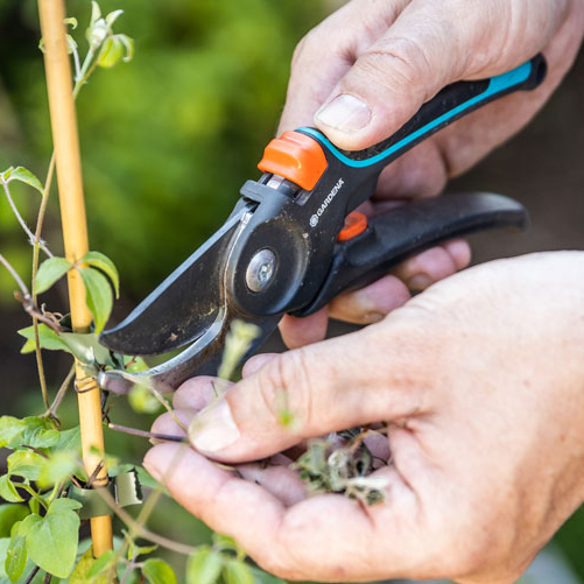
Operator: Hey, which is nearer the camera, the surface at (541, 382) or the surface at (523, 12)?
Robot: I'd say the surface at (541, 382).
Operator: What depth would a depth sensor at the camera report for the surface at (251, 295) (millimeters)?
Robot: The camera is 740 mm from the surface at (251, 295).
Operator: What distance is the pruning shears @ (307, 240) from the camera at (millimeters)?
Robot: It's 757 mm away.
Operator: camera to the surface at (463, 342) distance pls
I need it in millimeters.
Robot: Looks like 679 mm.
